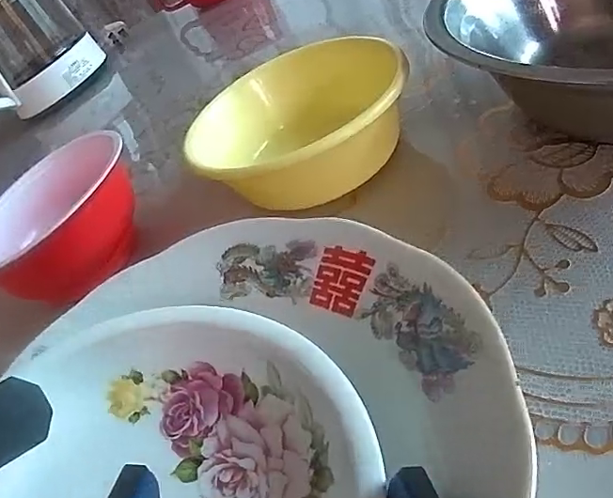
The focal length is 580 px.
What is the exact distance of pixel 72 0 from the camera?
1651mm

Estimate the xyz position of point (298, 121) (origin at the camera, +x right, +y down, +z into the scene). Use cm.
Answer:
(-0.4, -6.8, 30.4)

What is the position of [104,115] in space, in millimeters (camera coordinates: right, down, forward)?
(-181, -126, 498)

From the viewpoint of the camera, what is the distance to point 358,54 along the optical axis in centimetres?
28.1

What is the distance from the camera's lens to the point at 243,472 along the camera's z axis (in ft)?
0.459

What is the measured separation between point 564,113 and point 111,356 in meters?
0.184

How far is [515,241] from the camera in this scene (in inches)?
7.84

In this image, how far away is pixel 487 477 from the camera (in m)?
0.106

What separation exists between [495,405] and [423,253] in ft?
0.167

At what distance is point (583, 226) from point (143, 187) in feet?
0.844

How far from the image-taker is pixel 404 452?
124 millimetres

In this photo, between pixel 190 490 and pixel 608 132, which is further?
pixel 608 132

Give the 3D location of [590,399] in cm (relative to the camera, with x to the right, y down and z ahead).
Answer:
(8.1, 4.0, 14.6)

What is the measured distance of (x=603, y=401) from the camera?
14.4 cm

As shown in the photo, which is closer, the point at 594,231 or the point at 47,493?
the point at 47,493

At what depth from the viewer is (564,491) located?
0.131m

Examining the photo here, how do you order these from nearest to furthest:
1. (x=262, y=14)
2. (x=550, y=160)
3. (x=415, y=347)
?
(x=415, y=347) → (x=550, y=160) → (x=262, y=14)

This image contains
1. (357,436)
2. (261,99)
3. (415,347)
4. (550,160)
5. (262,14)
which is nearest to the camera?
(357,436)

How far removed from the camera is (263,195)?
0.250 meters

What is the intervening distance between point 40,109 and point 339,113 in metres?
0.446

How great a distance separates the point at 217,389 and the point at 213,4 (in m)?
0.580

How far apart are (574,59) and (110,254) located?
252 millimetres

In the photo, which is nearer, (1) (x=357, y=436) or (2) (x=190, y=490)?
(1) (x=357, y=436)
